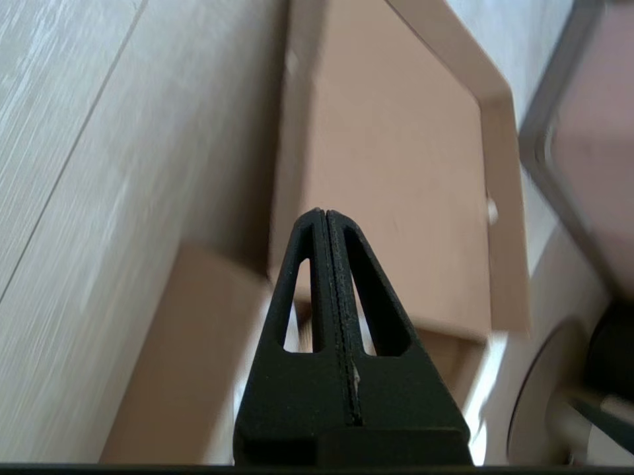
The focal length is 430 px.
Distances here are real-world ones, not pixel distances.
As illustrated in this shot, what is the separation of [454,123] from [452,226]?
0.106 metres

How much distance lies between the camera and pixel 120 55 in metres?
0.251

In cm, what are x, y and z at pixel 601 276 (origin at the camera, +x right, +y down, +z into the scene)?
(59.3, 8.3, 93.3)

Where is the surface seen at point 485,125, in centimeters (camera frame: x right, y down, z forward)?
(18.1, -12.1, 47.9)

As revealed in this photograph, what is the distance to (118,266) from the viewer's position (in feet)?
0.869

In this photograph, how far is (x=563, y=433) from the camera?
927 millimetres

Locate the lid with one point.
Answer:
(393,165)

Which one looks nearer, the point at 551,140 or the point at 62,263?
the point at 62,263

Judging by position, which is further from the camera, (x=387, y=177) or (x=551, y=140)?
(x=551, y=140)

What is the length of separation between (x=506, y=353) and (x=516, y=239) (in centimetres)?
34.0

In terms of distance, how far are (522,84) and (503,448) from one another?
62.6 centimetres

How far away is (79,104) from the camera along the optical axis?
23.8 cm

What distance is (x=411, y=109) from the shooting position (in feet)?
1.236

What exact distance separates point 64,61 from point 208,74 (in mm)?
89

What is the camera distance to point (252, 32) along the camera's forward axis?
30.5 centimetres

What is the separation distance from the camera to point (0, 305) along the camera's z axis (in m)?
0.225

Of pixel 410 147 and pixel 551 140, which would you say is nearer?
pixel 410 147

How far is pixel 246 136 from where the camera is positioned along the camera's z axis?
0.312 metres
